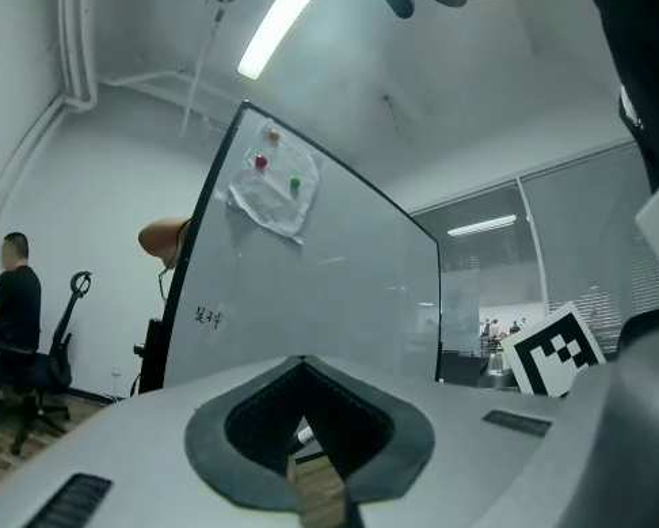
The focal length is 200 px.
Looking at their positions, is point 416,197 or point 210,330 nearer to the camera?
point 210,330

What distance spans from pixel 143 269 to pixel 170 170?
1.097 metres

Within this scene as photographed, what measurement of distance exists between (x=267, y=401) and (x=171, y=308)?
0.302m

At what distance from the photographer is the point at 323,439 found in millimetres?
85

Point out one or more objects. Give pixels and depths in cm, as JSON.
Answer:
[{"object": "whiteboard", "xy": [322, 303], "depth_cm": 49.9}]

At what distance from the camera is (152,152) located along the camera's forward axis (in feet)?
4.991

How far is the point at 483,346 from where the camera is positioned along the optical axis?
1.381m

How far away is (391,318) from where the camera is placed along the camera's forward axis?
2.341ft

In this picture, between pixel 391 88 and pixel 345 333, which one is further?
pixel 391 88

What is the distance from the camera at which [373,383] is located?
8.0 cm

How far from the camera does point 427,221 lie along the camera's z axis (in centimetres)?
199.3

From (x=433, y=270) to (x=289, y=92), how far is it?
2406 millimetres

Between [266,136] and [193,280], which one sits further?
[266,136]

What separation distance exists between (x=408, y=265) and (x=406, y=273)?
47 mm

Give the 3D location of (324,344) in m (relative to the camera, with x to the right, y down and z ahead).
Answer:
(-0.009, 0.198, 0.490)

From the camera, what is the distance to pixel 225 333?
330 millimetres

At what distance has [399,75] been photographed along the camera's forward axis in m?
1.672

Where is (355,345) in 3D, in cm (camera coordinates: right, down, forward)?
(7.8, 23.3, 56.9)
